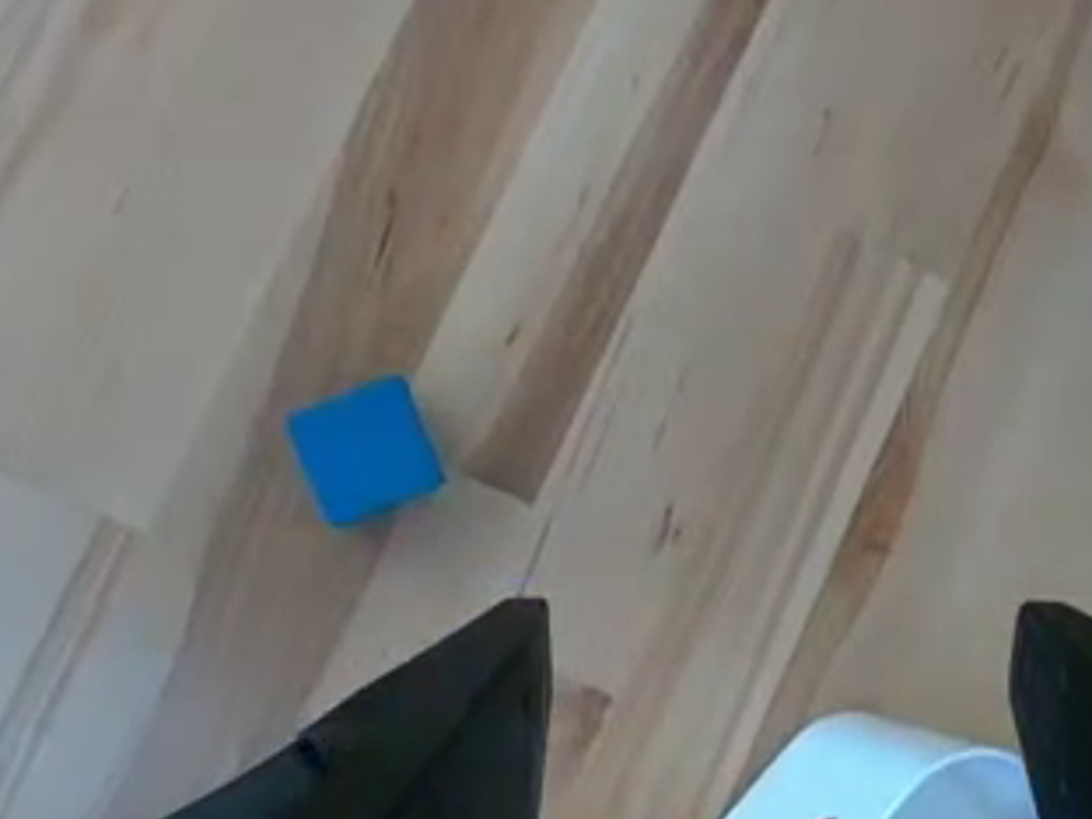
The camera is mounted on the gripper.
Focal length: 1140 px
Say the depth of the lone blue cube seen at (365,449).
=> About 11.3 in.
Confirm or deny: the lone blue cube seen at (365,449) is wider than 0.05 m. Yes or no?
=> No.
